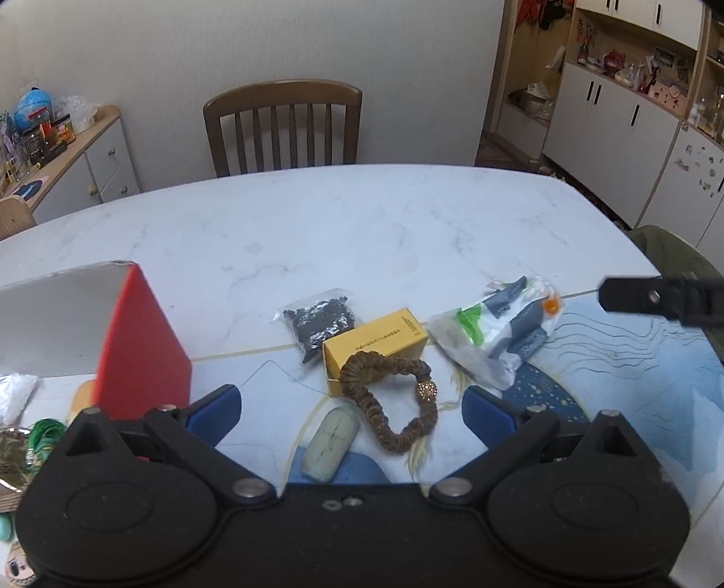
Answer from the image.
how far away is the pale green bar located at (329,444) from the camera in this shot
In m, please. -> 0.189m
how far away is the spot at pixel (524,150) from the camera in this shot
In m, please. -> 2.045m
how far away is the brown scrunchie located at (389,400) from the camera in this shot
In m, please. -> 0.222m
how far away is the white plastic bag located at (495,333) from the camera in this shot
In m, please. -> 0.245m
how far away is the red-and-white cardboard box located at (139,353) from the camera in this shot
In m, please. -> 0.150m
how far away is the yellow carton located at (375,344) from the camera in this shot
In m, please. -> 0.217m
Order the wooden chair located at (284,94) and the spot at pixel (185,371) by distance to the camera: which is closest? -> the spot at pixel (185,371)
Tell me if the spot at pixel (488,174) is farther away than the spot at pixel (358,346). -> yes
